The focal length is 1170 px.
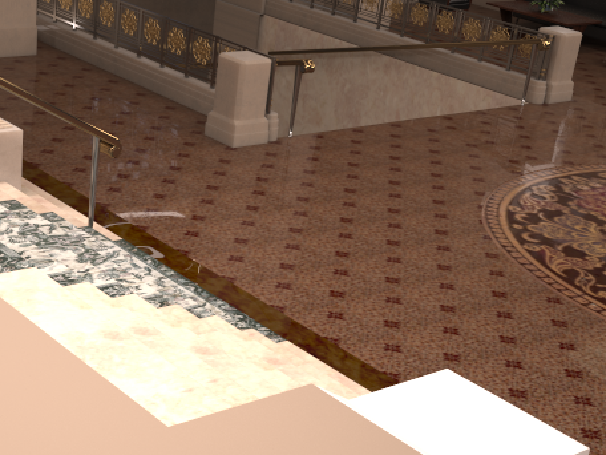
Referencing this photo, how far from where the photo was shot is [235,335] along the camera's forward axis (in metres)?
6.49

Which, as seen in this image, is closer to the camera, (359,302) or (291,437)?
(291,437)

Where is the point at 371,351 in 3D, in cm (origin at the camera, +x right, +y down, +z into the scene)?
(44, 80, 758)

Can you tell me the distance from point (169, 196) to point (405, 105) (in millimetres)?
6688

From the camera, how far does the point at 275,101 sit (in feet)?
58.4

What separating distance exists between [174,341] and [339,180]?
18.1 ft

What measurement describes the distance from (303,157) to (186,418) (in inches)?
274

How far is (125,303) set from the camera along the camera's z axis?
6093 millimetres

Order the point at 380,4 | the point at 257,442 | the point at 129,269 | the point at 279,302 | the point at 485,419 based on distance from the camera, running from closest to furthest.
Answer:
the point at 257,442
the point at 485,419
the point at 129,269
the point at 279,302
the point at 380,4

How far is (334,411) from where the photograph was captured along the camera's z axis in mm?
4771

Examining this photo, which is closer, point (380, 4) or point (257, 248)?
point (257, 248)

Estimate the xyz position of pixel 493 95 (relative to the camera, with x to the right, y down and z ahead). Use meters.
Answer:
(2.30, -1.58, 14.87)

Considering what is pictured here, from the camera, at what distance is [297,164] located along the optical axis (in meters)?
11.1

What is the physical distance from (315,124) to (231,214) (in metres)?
7.77

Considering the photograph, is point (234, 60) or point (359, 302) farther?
point (234, 60)

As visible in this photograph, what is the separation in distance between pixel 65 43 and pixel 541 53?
5.61 meters

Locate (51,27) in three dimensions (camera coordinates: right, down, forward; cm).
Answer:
(-305, -241, 1429)

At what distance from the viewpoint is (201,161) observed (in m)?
10.8

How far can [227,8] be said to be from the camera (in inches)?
717

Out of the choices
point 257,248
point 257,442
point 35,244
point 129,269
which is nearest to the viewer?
point 257,442

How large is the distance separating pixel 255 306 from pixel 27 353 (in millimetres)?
3235

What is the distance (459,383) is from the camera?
5.51 meters

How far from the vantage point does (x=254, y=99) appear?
11.4 metres
